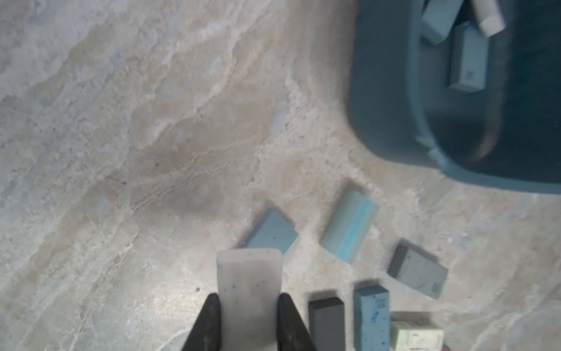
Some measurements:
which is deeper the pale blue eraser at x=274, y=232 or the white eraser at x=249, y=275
pale blue eraser

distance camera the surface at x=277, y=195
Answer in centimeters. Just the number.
16.9

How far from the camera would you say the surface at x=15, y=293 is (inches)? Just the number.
4.7

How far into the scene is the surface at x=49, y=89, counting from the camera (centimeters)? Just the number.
11.8

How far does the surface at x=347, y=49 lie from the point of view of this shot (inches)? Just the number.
7.0

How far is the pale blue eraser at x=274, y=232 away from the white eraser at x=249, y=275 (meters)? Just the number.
0.073

